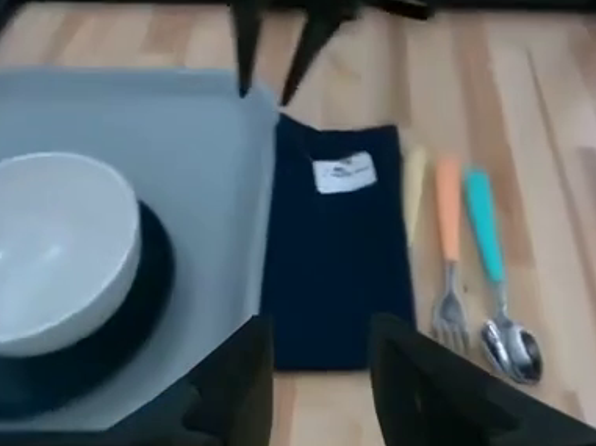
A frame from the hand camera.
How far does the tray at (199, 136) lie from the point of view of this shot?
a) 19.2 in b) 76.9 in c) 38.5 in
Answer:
a)
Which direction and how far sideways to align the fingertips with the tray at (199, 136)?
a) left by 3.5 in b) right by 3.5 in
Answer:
a)
